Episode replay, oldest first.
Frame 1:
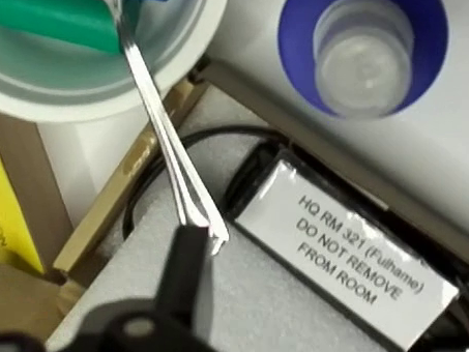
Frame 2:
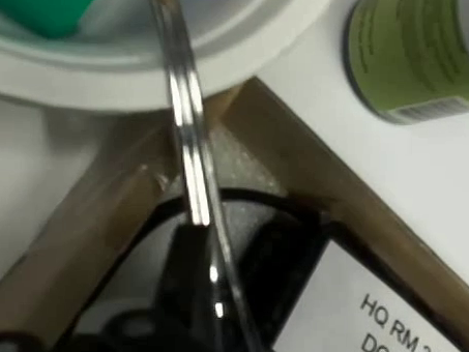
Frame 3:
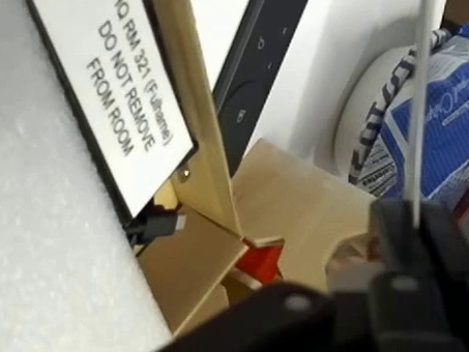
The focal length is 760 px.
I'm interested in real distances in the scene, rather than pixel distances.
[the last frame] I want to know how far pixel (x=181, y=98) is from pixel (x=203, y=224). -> roughly 9.5 centimeters
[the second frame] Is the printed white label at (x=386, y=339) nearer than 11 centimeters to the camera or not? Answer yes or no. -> No
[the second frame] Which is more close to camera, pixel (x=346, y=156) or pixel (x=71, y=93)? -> Going with pixel (x=71, y=93).
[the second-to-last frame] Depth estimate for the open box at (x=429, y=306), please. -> That's 22.6 centimeters.
